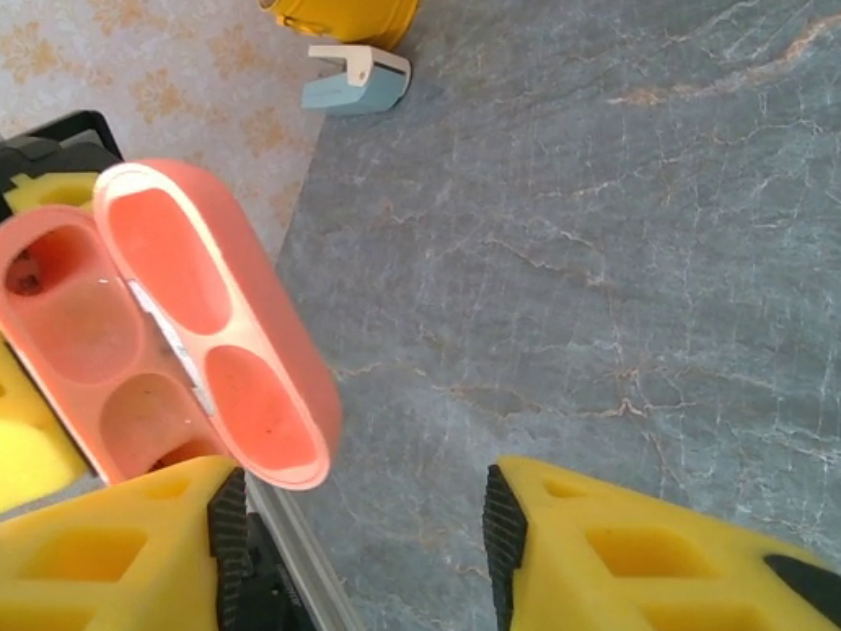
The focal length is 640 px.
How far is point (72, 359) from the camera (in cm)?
10.7
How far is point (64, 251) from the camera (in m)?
0.114
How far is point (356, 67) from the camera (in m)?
0.543
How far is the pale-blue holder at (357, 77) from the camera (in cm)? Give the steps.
True span ≈ 5.9 cm
Edge pixels: (356, 46), (356, 114)
Span in the image = 114 − 46 = 68 px
Distance = focal length × true span / span in the image = 640 × 5.9 / 68 = 55.5 cm
